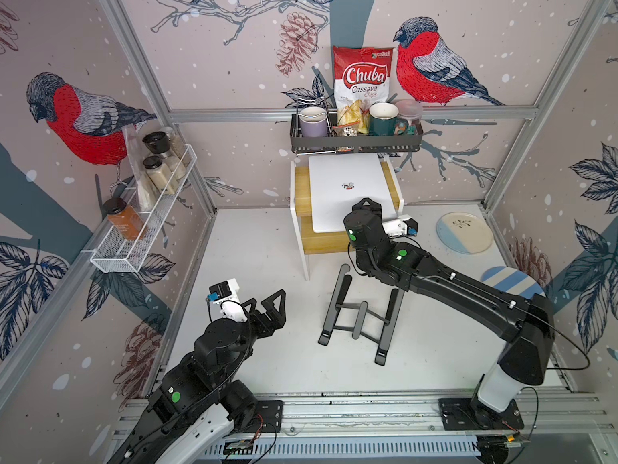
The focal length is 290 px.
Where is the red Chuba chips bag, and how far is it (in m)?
(364, 74), 0.797 m
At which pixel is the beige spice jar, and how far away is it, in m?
(159, 173), 0.772 m
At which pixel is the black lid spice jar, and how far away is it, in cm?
(158, 143), 79.1 cm
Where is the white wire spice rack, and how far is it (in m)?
(132, 238), 0.665 m
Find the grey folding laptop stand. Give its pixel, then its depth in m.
(356, 318), 0.863 m
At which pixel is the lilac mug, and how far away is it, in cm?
(313, 119), 82.2 cm
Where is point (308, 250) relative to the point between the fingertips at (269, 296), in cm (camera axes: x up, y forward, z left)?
9.5, 20.4, -7.3
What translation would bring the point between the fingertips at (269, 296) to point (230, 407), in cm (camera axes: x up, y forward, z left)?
-22.9, -5.2, 7.5
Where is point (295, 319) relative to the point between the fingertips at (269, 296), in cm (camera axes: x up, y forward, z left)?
-12.1, 22.4, -3.0
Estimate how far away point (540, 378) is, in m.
0.443
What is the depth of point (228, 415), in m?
0.626
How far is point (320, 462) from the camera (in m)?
0.688
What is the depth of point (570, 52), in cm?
80.2
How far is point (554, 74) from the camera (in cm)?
86.1
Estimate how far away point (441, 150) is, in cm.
111.7
